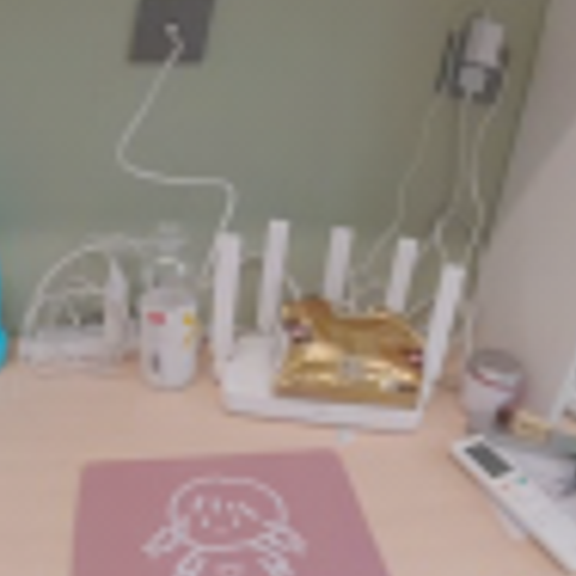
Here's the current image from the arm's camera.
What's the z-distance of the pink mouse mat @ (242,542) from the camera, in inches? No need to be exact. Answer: About 16 inches.
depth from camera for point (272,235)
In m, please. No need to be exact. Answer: About 0.63 metres.
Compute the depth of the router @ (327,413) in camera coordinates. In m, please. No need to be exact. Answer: About 0.56 metres.
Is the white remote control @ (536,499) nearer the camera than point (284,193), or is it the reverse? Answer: The white remote control @ (536,499).
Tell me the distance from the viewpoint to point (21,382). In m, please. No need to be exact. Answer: About 0.60 metres.
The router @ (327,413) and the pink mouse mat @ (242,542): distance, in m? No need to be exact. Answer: About 0.19 metres.
